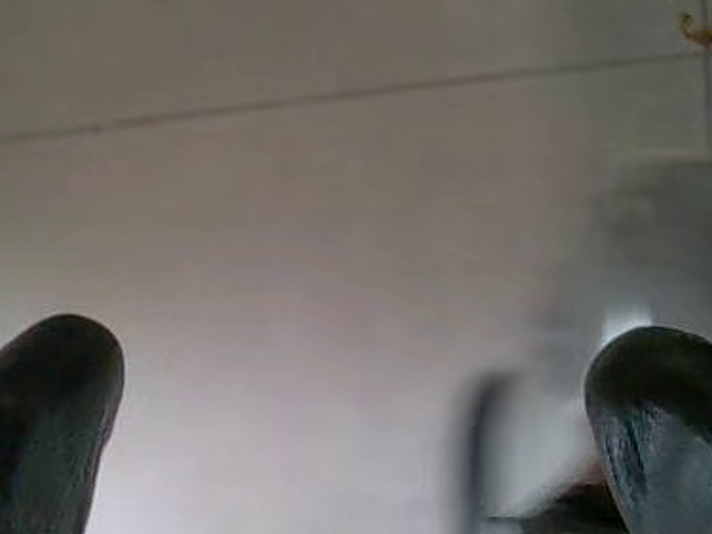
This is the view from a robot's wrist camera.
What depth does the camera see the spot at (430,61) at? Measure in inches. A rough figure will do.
22 inches

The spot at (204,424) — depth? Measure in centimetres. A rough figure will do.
56 centimetres

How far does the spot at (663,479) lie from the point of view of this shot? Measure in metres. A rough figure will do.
0.08 metres

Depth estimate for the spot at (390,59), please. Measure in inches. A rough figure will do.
22 inches

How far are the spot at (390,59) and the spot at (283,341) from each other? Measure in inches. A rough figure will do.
8 inches

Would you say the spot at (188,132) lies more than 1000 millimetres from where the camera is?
nope

